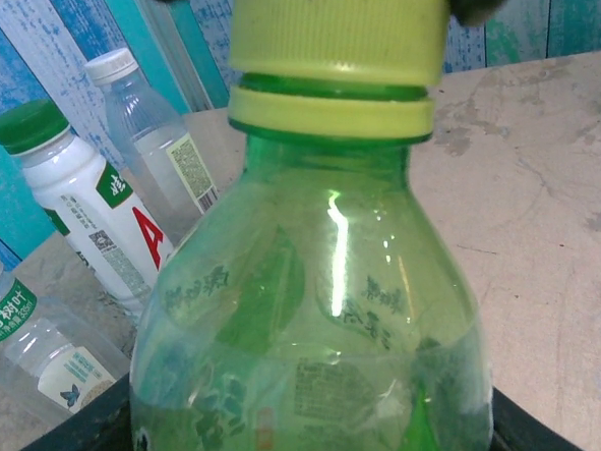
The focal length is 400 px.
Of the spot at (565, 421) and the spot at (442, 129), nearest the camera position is the spot at (565, 421).
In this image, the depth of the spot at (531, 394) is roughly 0.224 m.
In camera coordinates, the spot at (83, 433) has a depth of 0.061 m.
